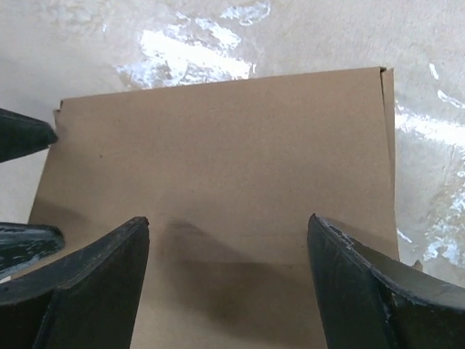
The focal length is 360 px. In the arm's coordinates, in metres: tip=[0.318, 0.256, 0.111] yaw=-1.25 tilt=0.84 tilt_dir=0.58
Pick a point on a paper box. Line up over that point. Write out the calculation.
Paper box: pixel (227, 164)
Going straight down, the gripper lands at: (233, 218)
Gap right in the picture ≈ -0.005 m
Gap up in the picture ≈ 0.024 m
Picture right, in the arm's axes = (cos(yaw), sin(yaw)) = (cos(-1.25), sin(-1.25)) = (0.315, -0.949)
Picture up, in the arm's axes = (-sin(yaw), cos(yaw)) = (0.949, 0.315)
Move = gap right × picture right + gap up × picture up = -0.005 × (0.315, -0.949) + 0.024 × (0.949, 0.315) = (0.021, 0.012) m
New position = tip + move = (0.318, 0.256) + (0.021, 0.012) = (0.339, 0.268) m
Distance to move = √(0.021² + 0.012²) = 0.024 m
Already lined up (within 0.02 m)? 0.024 ≥ 0.02, so no
